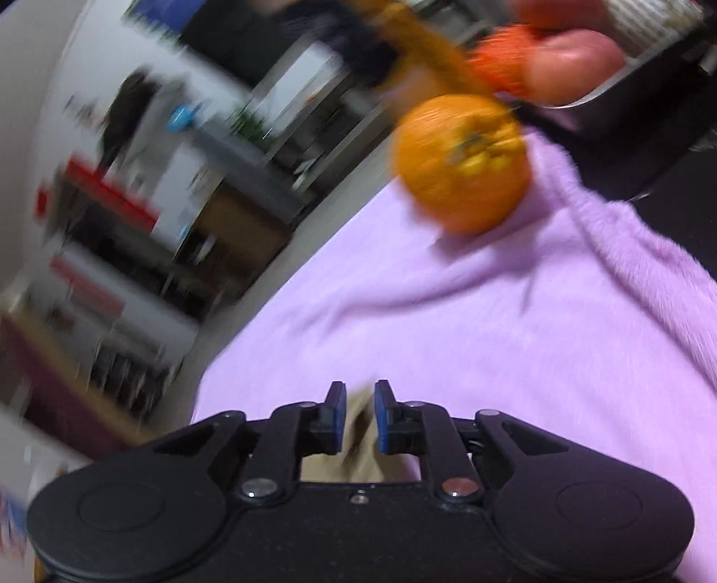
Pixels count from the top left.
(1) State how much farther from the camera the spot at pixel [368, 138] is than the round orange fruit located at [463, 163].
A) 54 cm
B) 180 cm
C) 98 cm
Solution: B
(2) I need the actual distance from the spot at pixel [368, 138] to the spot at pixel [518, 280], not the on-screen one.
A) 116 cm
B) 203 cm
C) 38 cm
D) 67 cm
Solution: B
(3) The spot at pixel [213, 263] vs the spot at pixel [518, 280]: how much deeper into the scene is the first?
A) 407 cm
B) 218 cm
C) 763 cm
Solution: B
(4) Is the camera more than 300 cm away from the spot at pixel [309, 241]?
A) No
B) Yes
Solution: A
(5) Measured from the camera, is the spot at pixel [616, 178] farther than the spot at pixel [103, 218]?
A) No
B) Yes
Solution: A
